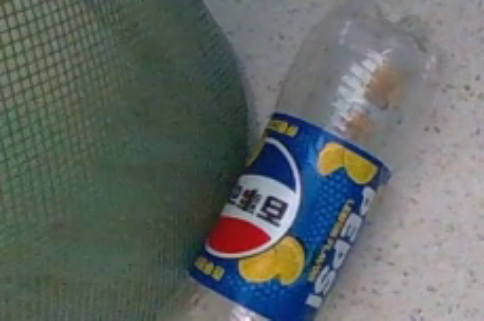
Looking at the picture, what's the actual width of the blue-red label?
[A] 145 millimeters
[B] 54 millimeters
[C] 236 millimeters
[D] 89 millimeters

[B]

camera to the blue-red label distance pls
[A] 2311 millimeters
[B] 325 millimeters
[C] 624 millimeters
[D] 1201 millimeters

[B]

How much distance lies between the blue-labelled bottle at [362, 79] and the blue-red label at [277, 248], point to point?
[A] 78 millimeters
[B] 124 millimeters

[A]

